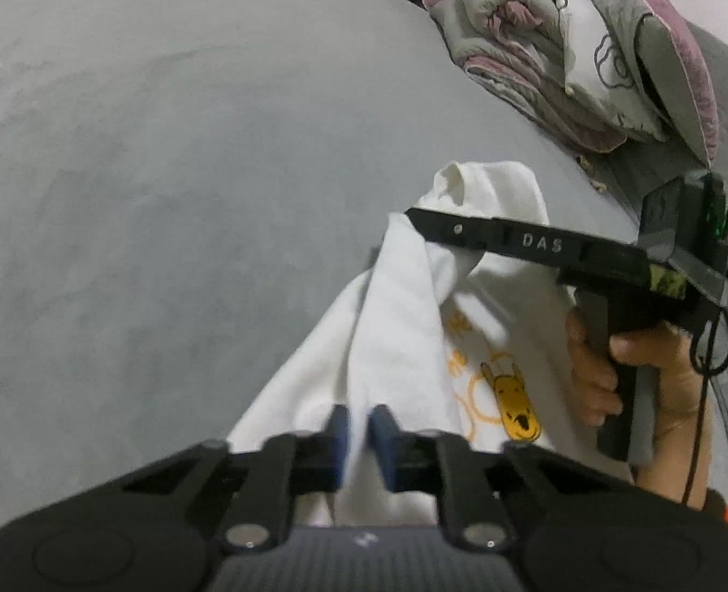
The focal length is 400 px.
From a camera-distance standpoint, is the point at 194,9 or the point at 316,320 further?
the point at 194,9

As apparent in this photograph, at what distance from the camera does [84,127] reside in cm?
19.0

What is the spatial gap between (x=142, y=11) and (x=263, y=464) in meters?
0.47

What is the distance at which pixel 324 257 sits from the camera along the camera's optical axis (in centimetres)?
23.1

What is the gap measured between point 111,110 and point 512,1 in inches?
33.48

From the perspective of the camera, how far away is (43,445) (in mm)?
103

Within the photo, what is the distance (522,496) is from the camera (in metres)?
0.07

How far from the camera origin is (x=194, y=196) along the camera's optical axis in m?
0.21

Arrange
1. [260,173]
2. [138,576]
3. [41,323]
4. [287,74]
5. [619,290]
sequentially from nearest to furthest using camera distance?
[138,576], [41,323], [619,290], [260,173], [287,74]

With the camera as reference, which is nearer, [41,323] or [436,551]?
[436,551]

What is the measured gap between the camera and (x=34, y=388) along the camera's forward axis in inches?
4.41

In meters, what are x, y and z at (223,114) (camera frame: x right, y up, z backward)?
(-0.103, 0.134, -0.261)

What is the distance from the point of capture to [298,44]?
1.338ft

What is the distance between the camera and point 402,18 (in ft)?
2.74

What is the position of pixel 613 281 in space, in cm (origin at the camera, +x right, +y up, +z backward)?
(13.4, 1.0, -18.5)

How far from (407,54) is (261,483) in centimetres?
72.4

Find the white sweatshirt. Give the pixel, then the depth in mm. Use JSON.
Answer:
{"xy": [395, 339], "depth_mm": 176}

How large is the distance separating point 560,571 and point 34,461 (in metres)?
0.16
